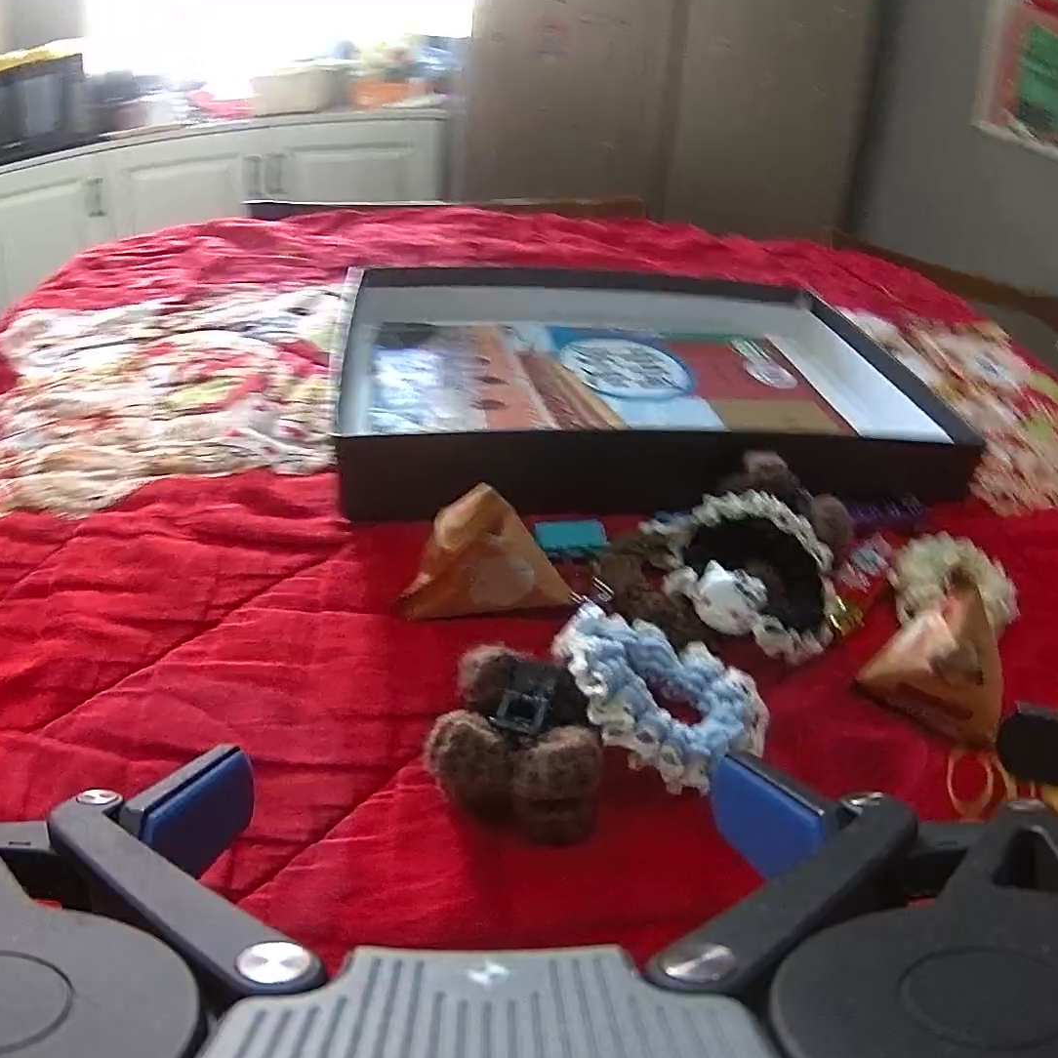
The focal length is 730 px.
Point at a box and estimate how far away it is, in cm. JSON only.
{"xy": [582, 391], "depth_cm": 37.6}
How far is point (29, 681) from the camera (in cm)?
21.7
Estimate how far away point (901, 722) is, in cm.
21.5
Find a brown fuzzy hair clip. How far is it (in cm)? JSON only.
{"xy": [516, 757], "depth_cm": 18.0}
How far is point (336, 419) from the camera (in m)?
0.281
